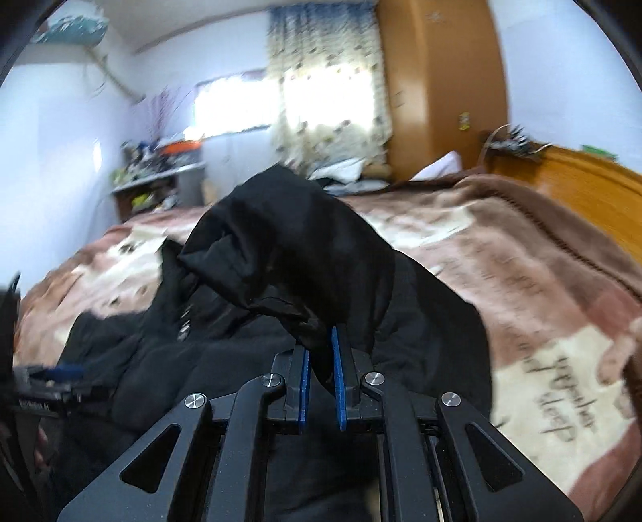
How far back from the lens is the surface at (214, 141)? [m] 1.70
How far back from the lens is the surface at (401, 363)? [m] 0.13
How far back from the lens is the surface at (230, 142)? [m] 1.71
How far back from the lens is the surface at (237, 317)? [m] 0.34
